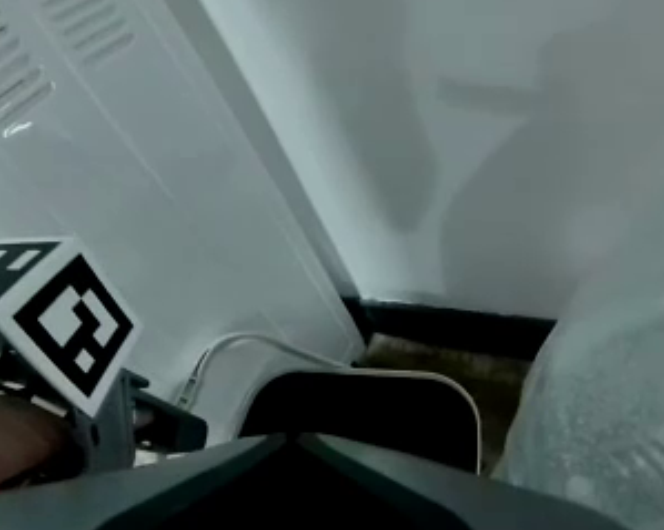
* **the surface at (121, 462)-to-surface at (576, 60) depth gap:** 4.2 cm
